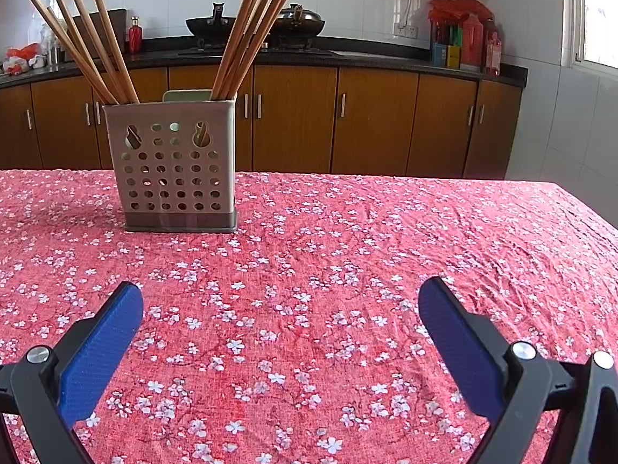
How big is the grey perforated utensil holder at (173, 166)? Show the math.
Physical size ≈ 15.6 cm
Edge pixels: (169, 90), (170, 232)
Size in the image = √((170 − 169)² + (232 − 90)²) = 142 px
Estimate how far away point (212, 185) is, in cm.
33.6
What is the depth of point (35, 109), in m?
1.313
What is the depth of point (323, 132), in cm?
154.5
